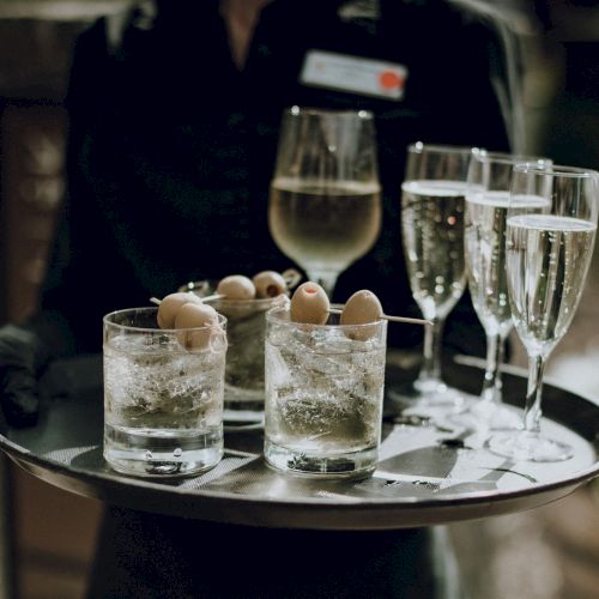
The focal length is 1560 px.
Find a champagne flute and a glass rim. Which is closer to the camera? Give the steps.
Champagne flute: pixel (489, 277), depth ≈ 101.1 cm
Glass rim: pixel (147, 328), depth ≈ 89.9 cm
Comparison: 89.9 < 101.1
Closer: glass rim
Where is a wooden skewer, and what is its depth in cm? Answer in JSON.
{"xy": [393, 318], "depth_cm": 90.7}
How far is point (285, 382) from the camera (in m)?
0.890
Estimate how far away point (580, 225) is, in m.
0.933
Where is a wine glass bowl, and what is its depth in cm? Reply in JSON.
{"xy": [326, 191], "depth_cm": 109.6}
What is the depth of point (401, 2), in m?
1.401
